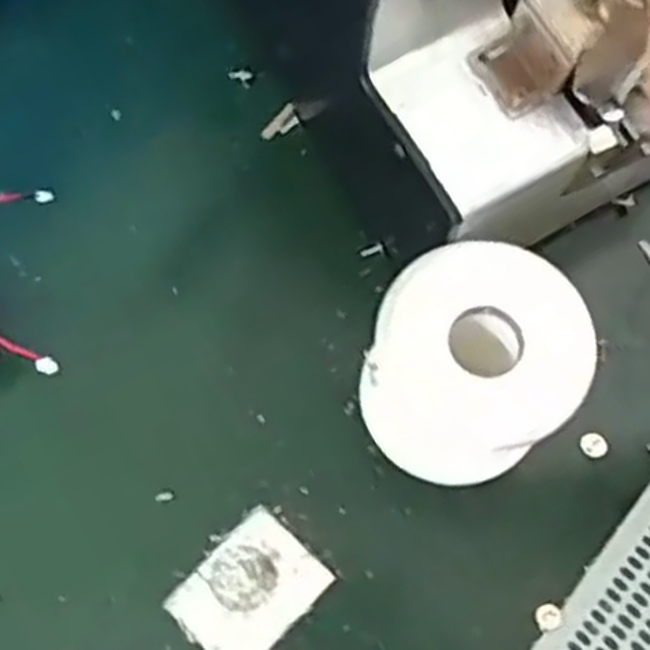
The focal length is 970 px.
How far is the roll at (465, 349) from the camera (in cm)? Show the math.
Endpoints: (478, 241), (478, 484)
Real span: about 7.9 cm
Span in pixels = 484 - 241 = 243 px
Distance from the camera = focal length * real span / span in pixels = 970 * 7.9 / 243 = 31.5 cm
